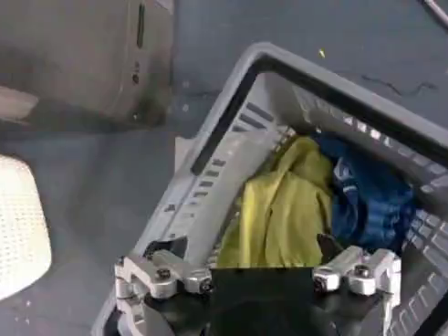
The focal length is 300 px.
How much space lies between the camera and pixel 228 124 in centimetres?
32.9

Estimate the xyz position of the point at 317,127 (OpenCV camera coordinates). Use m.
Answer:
(0.129, -0.055, 0.405)

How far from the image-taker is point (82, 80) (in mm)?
455

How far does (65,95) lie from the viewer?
1.455 ft

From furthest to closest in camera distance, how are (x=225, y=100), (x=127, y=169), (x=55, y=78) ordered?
(x=127, y=169) → (x=55, y=78) → (x=225, y=100)

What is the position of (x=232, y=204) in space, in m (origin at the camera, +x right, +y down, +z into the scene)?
(0.013, 0.054, 0.449)

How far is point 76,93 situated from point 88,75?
32mm

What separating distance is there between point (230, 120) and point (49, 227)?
2.055 feet

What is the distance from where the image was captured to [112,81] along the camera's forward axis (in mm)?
495

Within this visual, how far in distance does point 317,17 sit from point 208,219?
0.360 meters

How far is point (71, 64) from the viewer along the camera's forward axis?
43.3cm

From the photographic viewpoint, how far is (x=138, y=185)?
63.3 centimetres

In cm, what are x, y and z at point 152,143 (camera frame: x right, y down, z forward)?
(-14.3, -4.9, 62.1)

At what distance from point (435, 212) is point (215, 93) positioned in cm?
39.3

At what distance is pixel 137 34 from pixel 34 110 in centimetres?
20.7

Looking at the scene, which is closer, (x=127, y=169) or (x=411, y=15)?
(x=411, y=15)

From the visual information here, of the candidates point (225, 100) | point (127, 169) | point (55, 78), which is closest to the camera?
point (225, 100)

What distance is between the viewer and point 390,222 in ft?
1.064

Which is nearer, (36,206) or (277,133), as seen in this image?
(277,133)

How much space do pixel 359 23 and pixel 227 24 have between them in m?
0.229

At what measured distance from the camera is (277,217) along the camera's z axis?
15.51 inches

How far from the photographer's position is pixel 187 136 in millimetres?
586
